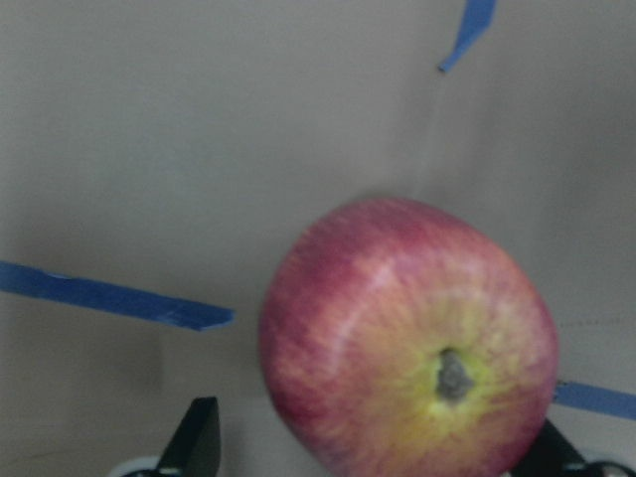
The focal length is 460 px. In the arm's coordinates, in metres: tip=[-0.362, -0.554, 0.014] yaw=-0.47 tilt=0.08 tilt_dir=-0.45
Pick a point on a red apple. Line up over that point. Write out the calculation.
Red apple: pixel (407, 338)
Spot straight below the gripper: (353, 395)
Offset right in the picture ≈ 0.008 m
Offset up in the picture ≈ 0.038 m
Picture right, in the arm's axes = (cos(yaw), sin(yaw)) = (cos(-0.47), sin(-0.47)) = (0.892, -0.453)
Picture up, in the arm's axes = (-sin(yaw), cos(yaw)) = (0.453, 0.892)
Move = offset right × picture right + offset up × picture up = 0.008 × (0.892, -0.453) + 0.038 × (0.453, 0.892) = (0.024, 0.030) m
Target = tip + move = (-0.362, -0.554) + (0.024, 0.030) = (-0.338, -0.524) m
Length of the move = √(0.024² + 0.030²) = 0.038 m
Lined up already (within 0.02 m)? 0.038 ≥ 0.02, so no
